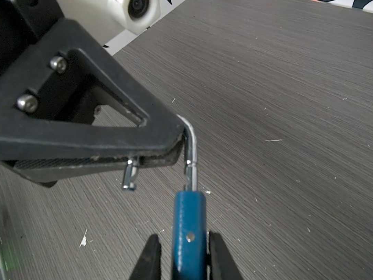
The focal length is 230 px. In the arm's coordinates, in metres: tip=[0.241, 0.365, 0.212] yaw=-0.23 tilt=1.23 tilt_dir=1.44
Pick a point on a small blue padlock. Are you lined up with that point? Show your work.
Small blue padlock: at (189, 261)
Spot straight below the gripper: (183, 245)
Gap right in the picture ≈ 0.006 m
Gap up in the picture ≈ -0.009 m
Picture right, in the arm's axes = (cos(yaw), sin(yaw)) = (cos(-0.23), sin(-0.23)) = (0.974, -0.228)
Picture up, in the arm's axes = (-sin(yaw), cos(yaw)) = (0.228, 0.974)
Move = gap right * picture right + gap up * picture up = 0.006 * (0.974, -0.228) + (-0.009) * (0.228, 0.974) = (0.004, -0.010) m
Goal = tip + move = (0.241, 0.365) + (0.004, -0.010) = (0.245, 0.355) m
Length of the move = sqrt(0.004^2 + (-0.010)^2) = 0.011 m
Lined up (within 0.02 m)? 0.011 < 0.02, so yes
